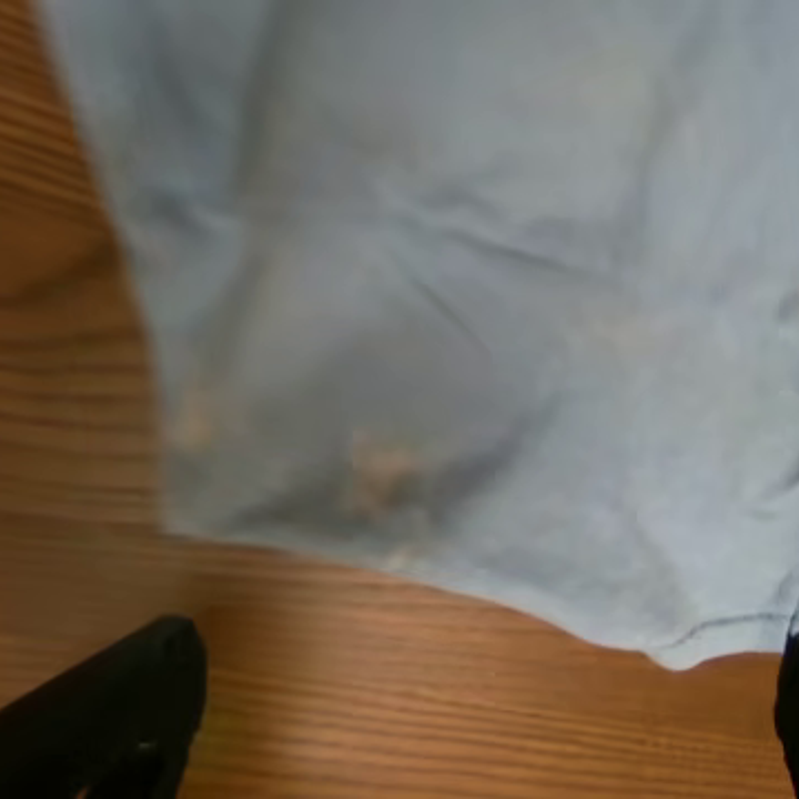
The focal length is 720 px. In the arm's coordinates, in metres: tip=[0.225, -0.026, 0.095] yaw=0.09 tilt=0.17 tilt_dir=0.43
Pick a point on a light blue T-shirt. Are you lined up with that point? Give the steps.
Light blue T-shirt: at (600, 263)
Going straight down, the gripper lands at: (432, 376)
Gap right in the image ≈ 0.044 m
Gap up in the image ≈ 0.029 m
Image right, in the arm's axes = (cos(yaw), sin(yaw)) = (cos(0.09), sin(0.09)) = (0.996, 0.090)
Image up, in the arm's axes = (-sin(yaw), cos(yaw)) = (-0.090, 0.996)
Move = gap right × image right + gap up × image up = 0.044 × (0.996, 0.090) + 0.029 × (-0.090, 0.996) = (0.041, 0.033) m
New position = tip + move = (0.225, -0.026) + (0.041, 0.033) = (0.266, 0.007) m
Length of the move = √(0.041² + 0.033²) = 0.053 m
Lined up (within 0.02 m)? 0.053 ≥ 0.02, so no
